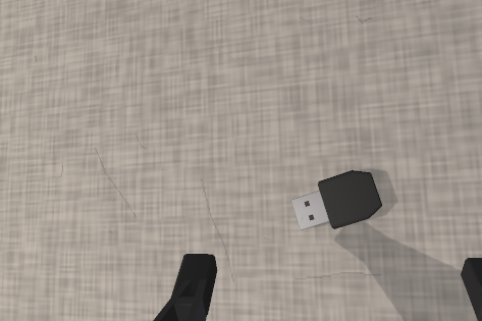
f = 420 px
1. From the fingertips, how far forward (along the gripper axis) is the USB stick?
0.032 meters more.
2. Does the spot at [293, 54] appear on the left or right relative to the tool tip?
I'm going with left.
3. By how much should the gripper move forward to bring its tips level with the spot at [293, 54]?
Approximately 0.080 meters.
